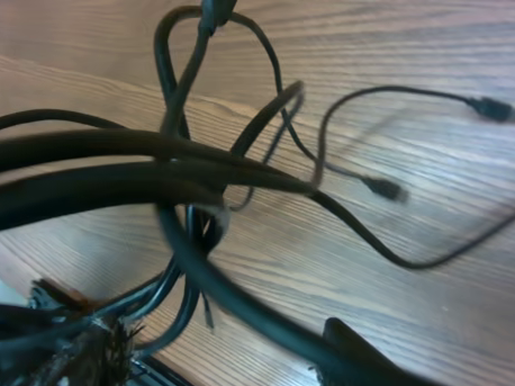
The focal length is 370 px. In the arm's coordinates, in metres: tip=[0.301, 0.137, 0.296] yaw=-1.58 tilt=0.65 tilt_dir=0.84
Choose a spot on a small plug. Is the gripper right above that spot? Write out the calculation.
Small plug: pixel (493, 108)
Going straight down, the gripper lands at: (383, 231)
Gap right in the picture ≈ 0.088 m
Gap up in the picture ≈ 0.110 m
Picture right, in the arm's axes = (cos(yaw), sin(yaw)) = (cos(-1.58), sin(-1.58)) = (-0.009, -1.000)
Picture up, in the arm's axes = (-sin(yaw), cos(yaw)) = (1.000, -0.009)
Move = gap right · picture right + gap up · picture up = 0.088 · (-0.009, -1.000) + 0.110 · (1.000, -0.009) = (0.109, -0.089) m
Target = tip + move = (0.301, 0.137) + (0.109, -0.089) = (0.410, 0.048) m
Length of the move = √(0.109² + (-0.089)²) = 0.141 m
Lined up (within 0.02 m)? 0.141 ≥ 0.02, so no
